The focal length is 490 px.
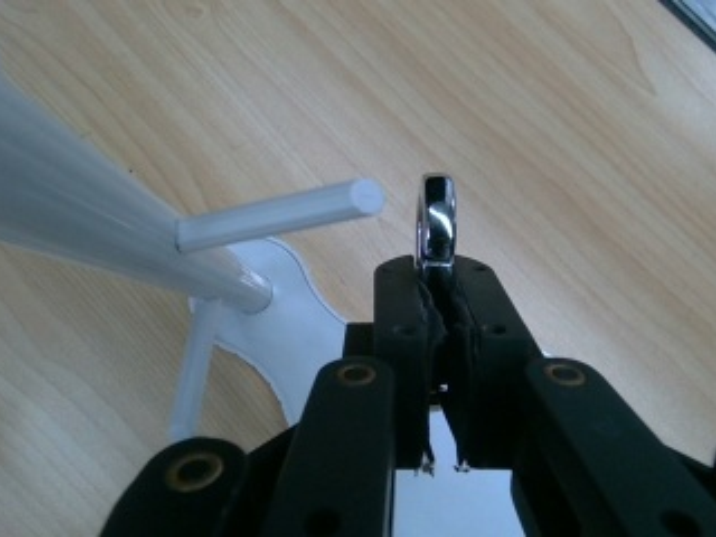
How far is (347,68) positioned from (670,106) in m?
0.181

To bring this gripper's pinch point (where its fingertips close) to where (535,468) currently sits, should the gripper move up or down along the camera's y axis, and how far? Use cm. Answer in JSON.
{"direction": "down", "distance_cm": 2.3}

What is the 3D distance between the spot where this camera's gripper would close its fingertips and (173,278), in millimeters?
64

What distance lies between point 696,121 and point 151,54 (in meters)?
0.304

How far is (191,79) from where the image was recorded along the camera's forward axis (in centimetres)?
26.8

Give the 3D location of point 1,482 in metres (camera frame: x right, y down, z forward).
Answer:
(-0.169, 0.101, 0.241)

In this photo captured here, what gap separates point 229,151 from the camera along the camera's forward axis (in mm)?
262

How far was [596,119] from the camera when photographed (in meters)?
0.260

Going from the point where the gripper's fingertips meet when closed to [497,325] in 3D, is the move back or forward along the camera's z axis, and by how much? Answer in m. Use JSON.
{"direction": "back", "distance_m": 0.031}

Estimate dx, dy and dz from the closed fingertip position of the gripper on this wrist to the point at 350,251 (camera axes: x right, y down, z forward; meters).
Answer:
(-0.020, -0.015, 0.141)

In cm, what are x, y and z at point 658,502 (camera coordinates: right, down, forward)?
(3.0, 2.4, 4.7)

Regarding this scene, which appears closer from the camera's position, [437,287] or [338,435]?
[338,435]

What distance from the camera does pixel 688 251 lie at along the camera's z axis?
0.249 metres

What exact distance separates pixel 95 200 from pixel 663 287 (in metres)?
0.263

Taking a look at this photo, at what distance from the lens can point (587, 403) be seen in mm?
63

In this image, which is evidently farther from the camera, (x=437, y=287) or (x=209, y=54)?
(x=209, y=54)

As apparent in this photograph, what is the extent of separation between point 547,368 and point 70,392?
24.7 cm

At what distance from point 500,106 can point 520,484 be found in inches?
9.08

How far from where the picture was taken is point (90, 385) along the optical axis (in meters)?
0.246

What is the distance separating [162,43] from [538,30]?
209 millimetres

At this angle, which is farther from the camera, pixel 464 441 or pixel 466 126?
pixel 466 126

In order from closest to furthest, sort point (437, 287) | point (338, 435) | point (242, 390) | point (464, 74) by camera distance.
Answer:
point (338, 435)
point (437, 287)
point (242, 390)
point (464, 74)

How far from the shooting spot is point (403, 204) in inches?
10.07

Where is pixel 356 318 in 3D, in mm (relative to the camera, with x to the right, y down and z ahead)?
(0, 26, 248)

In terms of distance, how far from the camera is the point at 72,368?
0.812 ft

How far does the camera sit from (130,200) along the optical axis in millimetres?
94

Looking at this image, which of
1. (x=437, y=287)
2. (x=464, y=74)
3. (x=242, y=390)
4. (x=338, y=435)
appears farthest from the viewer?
(x=464, y=74)
